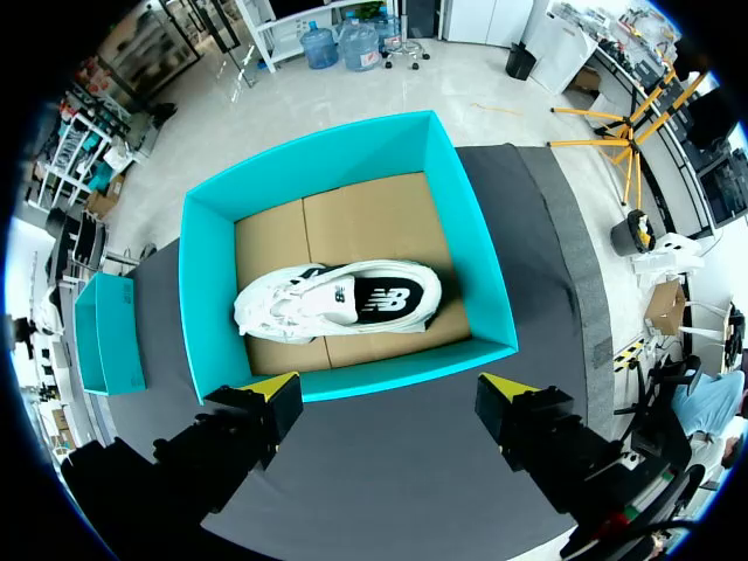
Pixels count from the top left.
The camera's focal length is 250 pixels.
Query: Does a 1.8 inches opening suffice to grasp the white shoe across its width?
Result: no
Query: Compute the depth of the white logo at (390, 300) in camera coordinates.
Result: 12.0 inches
Query: Need depth of the tongue from the camera.
Result: 10.3 inches
